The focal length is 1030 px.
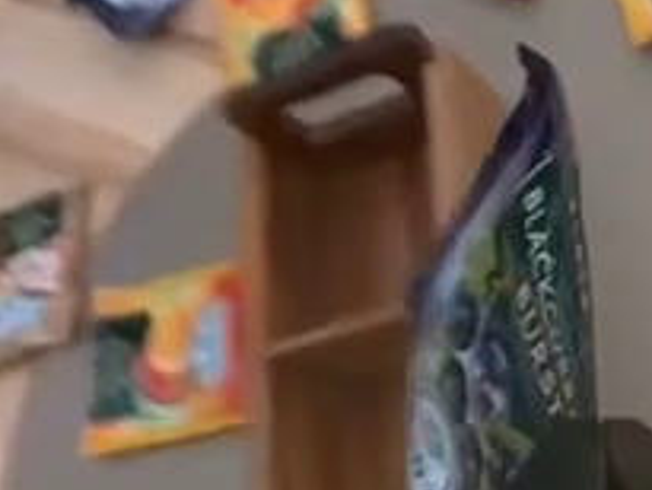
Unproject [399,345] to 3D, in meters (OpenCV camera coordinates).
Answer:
(0.023, 0.030, 0.309)

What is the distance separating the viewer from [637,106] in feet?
1.06

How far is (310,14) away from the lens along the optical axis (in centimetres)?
41.7

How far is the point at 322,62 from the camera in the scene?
0.32 meters

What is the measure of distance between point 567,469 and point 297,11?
35.4 centimetres

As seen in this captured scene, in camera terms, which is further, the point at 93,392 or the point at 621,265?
the point at 93,392

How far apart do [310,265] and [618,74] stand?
0.393ft

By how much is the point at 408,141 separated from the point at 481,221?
225mm

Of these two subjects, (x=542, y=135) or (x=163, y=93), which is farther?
(x=163, y=93)

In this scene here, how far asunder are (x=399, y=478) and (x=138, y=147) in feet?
0.66

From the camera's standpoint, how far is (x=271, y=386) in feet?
1.01

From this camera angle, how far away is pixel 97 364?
1.361 feet

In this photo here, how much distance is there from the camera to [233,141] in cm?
42.3

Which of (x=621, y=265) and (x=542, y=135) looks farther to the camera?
(x=621, y=265)

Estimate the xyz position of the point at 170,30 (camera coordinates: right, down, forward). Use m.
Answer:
(-0.065, -0.093, 0.469)

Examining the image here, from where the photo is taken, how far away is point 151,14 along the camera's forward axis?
0.47 metres

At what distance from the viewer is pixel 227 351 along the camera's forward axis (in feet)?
1.24

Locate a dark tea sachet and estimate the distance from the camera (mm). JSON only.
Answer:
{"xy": [504, 332], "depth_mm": 124}
